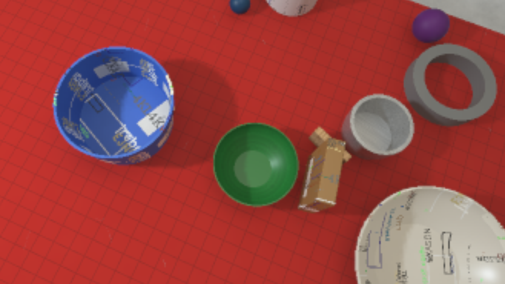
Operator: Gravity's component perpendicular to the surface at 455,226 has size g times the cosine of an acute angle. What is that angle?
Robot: Roughly 44°
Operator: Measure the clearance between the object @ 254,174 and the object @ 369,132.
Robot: Roughly 6.7 centimetres
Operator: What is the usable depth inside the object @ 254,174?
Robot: Roughly 3.1 centimetres
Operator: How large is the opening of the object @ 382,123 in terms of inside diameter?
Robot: Roughly 6.5 centimetres
